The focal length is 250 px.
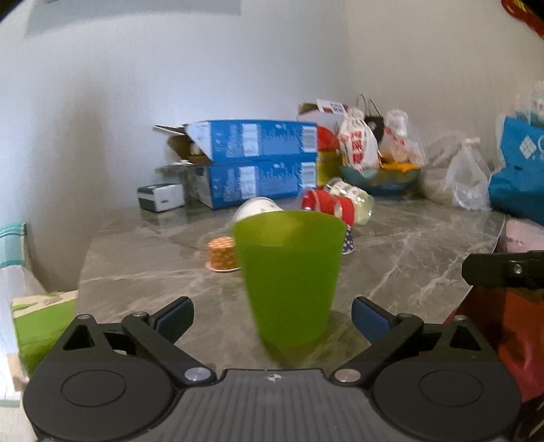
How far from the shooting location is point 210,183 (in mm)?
555

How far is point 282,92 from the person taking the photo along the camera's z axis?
0.852 m

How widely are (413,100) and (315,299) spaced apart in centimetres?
108.3

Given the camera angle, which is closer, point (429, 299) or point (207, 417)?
point (207, 417)

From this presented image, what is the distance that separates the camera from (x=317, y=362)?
0.154 metres

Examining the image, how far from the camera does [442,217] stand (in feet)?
1.439

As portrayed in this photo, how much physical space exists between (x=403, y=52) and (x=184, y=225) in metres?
1.123

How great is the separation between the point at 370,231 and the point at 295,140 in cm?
36.3

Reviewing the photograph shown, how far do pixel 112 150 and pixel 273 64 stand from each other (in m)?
0.648

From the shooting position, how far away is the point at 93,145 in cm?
56.7

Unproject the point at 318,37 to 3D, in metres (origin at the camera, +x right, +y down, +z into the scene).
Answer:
(0.210, -0.910, 0.848)

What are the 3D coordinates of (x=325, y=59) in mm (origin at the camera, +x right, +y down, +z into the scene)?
(240, -812, 900)

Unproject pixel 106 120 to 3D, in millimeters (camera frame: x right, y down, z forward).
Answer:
(-482, -355, 567)

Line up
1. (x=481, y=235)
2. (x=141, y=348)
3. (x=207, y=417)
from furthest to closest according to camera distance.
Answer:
(x=481, y=235), (x=141, y=348), (x=207, y=417)

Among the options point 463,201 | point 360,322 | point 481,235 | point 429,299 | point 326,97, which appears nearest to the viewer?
point 360,322

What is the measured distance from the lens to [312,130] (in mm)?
651

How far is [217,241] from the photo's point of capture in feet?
0.986

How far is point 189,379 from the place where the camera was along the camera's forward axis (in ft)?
0.186

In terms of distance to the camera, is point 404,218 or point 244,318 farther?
point 404,218

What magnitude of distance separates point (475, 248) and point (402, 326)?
33.0 cm

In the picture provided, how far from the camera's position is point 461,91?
0.633m

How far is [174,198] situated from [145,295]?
436 millimetres
